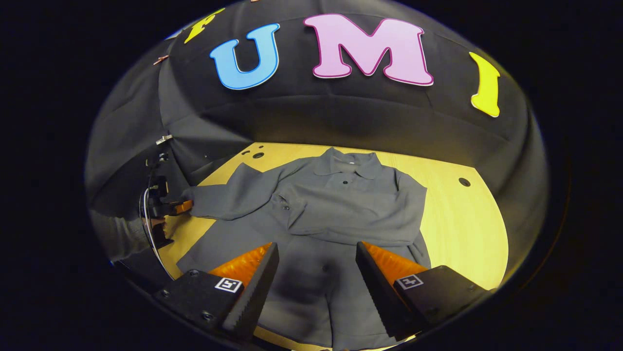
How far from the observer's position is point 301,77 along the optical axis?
1.317ft

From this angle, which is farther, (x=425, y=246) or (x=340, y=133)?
(x=340, y=133)

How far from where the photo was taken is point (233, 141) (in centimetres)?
73.9

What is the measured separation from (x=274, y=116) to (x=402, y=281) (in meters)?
0.657

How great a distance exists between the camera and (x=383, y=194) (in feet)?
1.206

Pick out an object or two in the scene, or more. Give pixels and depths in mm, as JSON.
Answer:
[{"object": "shirt", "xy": [341, 204], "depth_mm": 367}]

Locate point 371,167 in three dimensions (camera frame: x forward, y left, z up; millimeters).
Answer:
(473, -189, 45)

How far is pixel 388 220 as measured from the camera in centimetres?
28.8

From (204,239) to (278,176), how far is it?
0.993 feet

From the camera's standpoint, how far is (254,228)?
1.059 feet

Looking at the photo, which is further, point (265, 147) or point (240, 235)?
point (265, 147)

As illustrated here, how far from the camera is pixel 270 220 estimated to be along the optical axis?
0.342 meters

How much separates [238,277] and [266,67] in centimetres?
60.0

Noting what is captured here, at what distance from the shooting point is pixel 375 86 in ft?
1.177

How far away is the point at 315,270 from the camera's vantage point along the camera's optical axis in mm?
228

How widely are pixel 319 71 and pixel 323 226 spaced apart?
0.484 m

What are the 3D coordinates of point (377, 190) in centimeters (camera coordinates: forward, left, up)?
(39.2, -17.5, -3.3)

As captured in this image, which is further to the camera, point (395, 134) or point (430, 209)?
point (395, 134)
